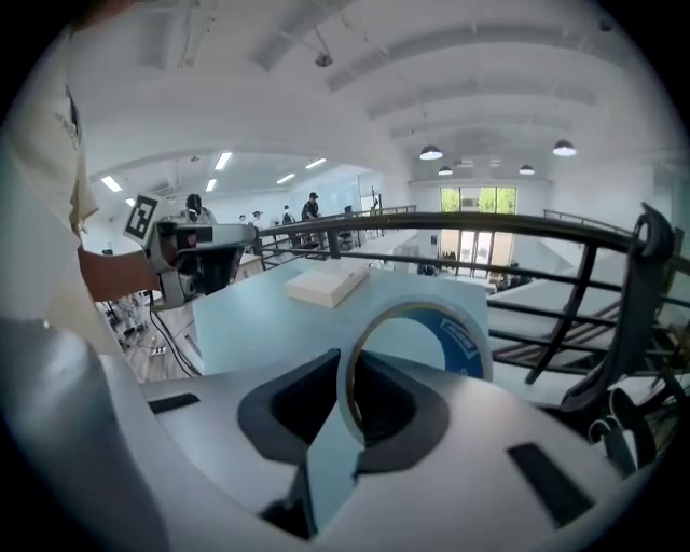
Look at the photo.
Find the depth of the spot at pixel <309, 153>. Answer in cm. Spell it out.
=> two hundred sixty-six centimetres
Tell me the distance from the viewpoint to the spot at pixel <287, 309>. Answer in cm. Spell it out.
=> fifty-eight centimetres
So how far away from us is the spot at pixel <260, 205> in this picture in cm? Spell it out.
=> five hundred eighty-two centimetres
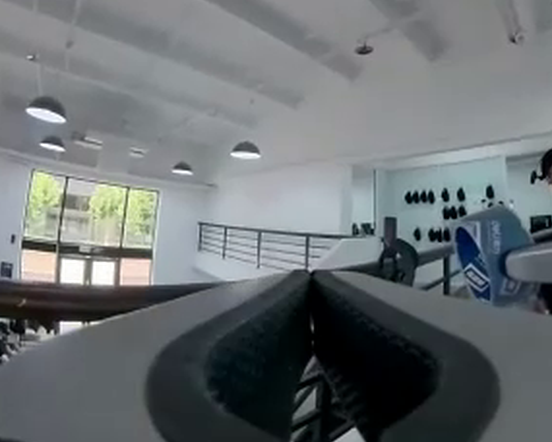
Find the depth of the spot at pixel <357, 26>. Answer in cm. Spell it out.
=> three hundred twenty-one centimetres
Tell me the distance from the viewpoint to the spot at pixel <458, 28>. Answer in cm. Spell it out.
=> two hundred seventy-five centimetres
So how far away from us is the spot at pixel <312, 14> in this picture in cm? Spell it out.
=> three hundred nine centimetres
